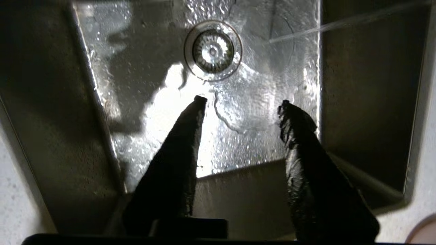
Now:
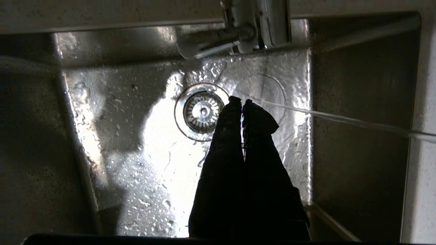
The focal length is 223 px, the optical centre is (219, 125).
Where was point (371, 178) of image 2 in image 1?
[379, 108]
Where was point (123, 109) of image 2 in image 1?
[134, 46]
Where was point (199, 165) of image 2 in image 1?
[208, 106]
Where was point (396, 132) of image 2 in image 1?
[408, 53]
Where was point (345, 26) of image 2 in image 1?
out of view
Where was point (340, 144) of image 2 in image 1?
[349, 79]
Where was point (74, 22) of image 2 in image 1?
out of view
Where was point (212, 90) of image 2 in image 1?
[220, 29]
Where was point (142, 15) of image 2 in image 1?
out of view
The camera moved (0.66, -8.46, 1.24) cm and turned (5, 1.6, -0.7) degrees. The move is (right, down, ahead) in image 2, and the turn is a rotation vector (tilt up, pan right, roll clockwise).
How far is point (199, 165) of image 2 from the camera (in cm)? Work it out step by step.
Match in image 1: (208, 106)
Lens distortion: small
Without the rotation = (208, 106) rotated by (-5, -1.6, 0.7) degrees = (202, 125)
Parallax in y = 125 - 165 = -40 px
Pixels from centre = 125 - 125 = 0 px
Depth = (focal length * move down - pixels from centre * move ahead) / parallax = (223 * (-8.46) - 0 * 1.24) / (-40) = (-1886.58 - 0) / (-40) = -1886.58 / (-40) = 47.2 cm
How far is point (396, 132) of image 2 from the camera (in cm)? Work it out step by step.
Match in image 1: (408, 53)
Lens distortion: small
Without the rotation = (408, 53) rotated by (-5, -1.6, 0.7) degrees = (394, 77)
Parallax in y = 77 - 132 = -55 px
Pixels from centre = 77 - 125 = -48 px
Depth = (focal length * move down - pixels from centre * move ahead) / parallax = (223 * (-8.46) - (-48) * 1.24) / (-55) = (-1886.58 - (-59.52)) / (-55) = -1827.06 / (-55) = 33.2 cm
